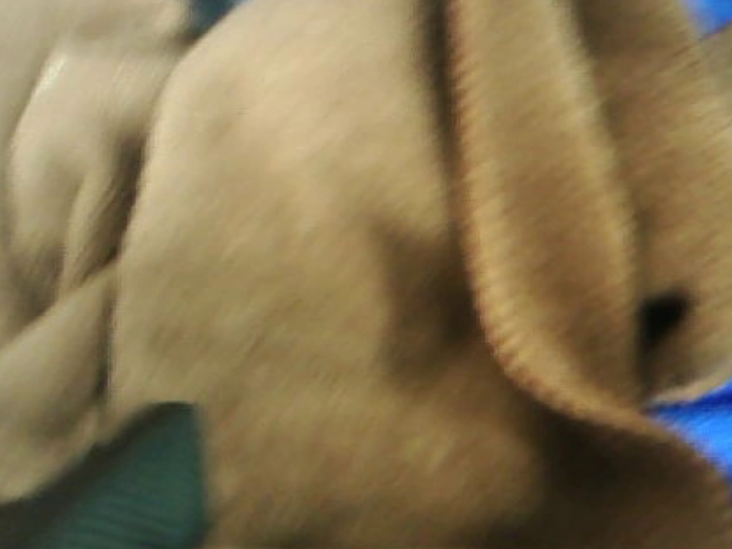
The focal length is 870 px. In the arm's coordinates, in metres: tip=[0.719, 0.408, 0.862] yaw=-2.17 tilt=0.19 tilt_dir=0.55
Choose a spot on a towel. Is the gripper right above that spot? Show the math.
Towel: at (367, 255)
Spot straight below the gripper: (493, 440)
Offset right in the picture ~ -0.019 m
Offset up in the picture ~ 0.026 m
Picture right, in the arm's axes = (cos(yaw), sin(yaw)) = (cos(-2.17), sin(-2.17)) = (-0.564, -0.826)
Picture up, in the arm's axes = (-sin(yaw), cos(yaw)) = (0.826, -0.564)
Move = offset right * picture right + offset up * picture up = -0.019 * (-0.564, -0.826) + 0.026 * (0.826, -0.564) = (0.032, 0.001) m
Target = tip + move = (0.719, 0.408) + (0.032, 0.001) = (0.751, 0.409) m
Distance to move = sqrt(0.032**2 + 0.001**2) = 0.032 m
Lined up (within 0.02 m)? 0.032 >= 0.02, so no
